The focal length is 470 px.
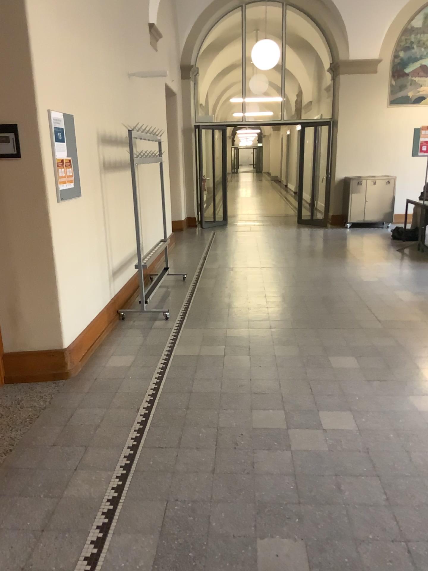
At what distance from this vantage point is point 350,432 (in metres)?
2.63

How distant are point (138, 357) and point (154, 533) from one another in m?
1.81

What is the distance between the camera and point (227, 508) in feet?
6.89

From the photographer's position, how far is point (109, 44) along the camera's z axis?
14.9ft

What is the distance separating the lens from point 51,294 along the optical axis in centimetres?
325

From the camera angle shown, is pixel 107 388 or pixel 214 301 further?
pixel 214 301

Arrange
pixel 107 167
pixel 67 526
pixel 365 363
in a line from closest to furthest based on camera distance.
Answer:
pixel 67 526 < pixel 365 363 < pixel 107 167

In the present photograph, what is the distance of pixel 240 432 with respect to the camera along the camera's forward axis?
2676mm

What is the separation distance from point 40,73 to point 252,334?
99.9 inches

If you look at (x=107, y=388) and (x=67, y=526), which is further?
(x=107, y=388)

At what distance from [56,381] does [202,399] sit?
3.55 feet

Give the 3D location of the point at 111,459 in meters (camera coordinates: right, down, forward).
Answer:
(-0.53, 0.94, 2.45)

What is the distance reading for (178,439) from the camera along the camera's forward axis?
2.63 meters

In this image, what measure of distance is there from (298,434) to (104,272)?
8.25ft

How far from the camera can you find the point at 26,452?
8.27ft

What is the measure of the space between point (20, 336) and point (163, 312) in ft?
5.23

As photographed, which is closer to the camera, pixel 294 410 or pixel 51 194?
pixel 294 410

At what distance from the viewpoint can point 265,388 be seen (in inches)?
125

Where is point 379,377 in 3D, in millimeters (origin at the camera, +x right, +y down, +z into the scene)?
(1149, 677, 3268)

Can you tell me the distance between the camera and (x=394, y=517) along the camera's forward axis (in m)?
2.02

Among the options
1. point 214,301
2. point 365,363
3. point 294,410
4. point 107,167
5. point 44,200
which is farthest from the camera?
point 214,301

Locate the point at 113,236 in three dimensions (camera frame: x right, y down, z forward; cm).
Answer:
(-101, -44, 480)

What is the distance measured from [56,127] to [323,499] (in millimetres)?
2741
